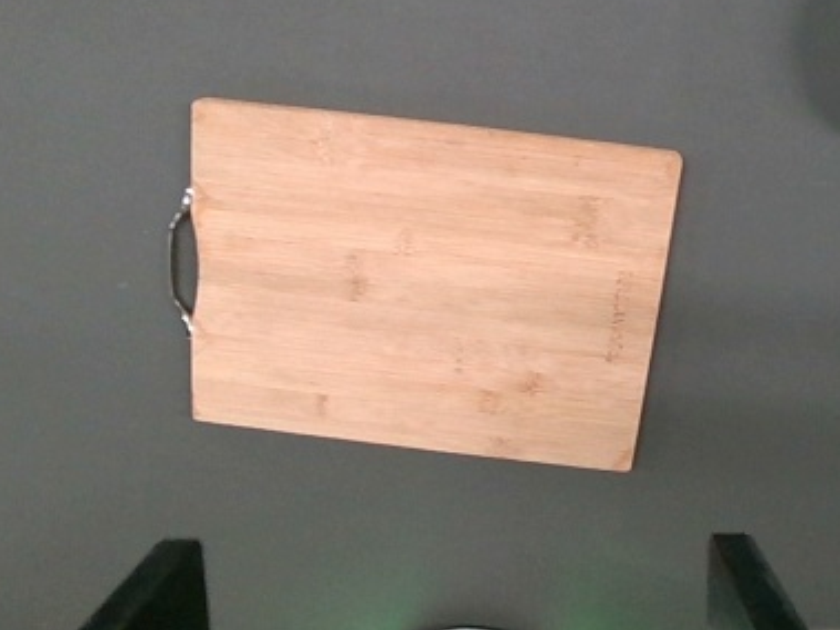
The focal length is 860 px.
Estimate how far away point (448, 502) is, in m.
0.659
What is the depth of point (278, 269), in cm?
60.4
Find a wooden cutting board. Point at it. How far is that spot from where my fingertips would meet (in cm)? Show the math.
Where the fingertips would meet: pixel (460, 591), depth ≈ 16.4 cm
Wooden cutting board: pixel (422, 285), depth ≈ 60.2 cm
Forward = object depth - fingertip depth = 60.2 - 16.4 = 43.8 cm
Right of the fingertips ≈ -5.4 cm
Down from the fingertips ≈ -5.0 cm
Total distance = √(forward² + right² + down²) = √(43.8² + (-5.4)² + (-5.0)²) = 44.4 cm
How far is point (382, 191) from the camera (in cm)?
58.5
